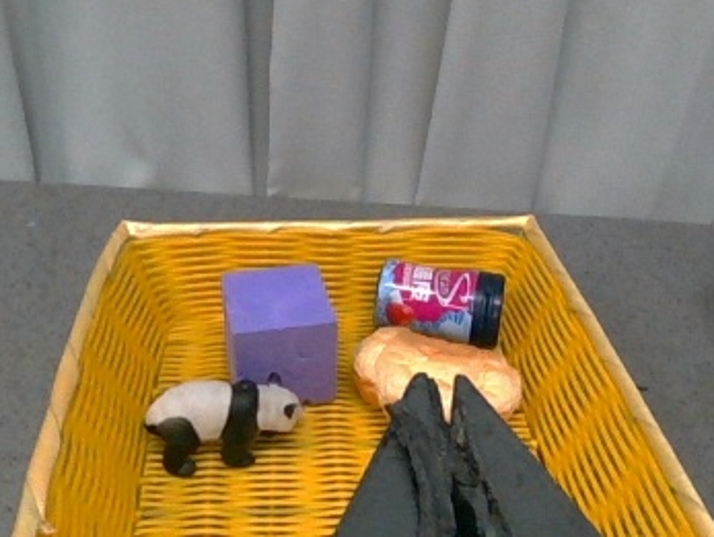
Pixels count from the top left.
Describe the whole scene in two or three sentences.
A yellow woven basket sits on a grey speckled surface in front of a pale grey curtain. Inside it are a purple block, a toy panda, a small container with a pink and blue label and a black cap, and a light brown bread-like item. The dark tips of a gripper reach in from the bottom of the view.
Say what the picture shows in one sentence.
The picture shows a gripper reaching into a yellow woven basket that holds a few small objects, including a toy panda and a purple block.
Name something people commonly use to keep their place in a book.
A bookmark
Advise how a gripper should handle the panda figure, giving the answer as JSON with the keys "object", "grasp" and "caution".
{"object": "panda figure", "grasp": "close the fingers across the middle of its body from above", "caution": "avoid bumping the purple block right beside it"}
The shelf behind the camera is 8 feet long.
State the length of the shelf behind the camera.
The shelf is 8 feet long.
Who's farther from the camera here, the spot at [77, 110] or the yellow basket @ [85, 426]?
spot at [77, 110]
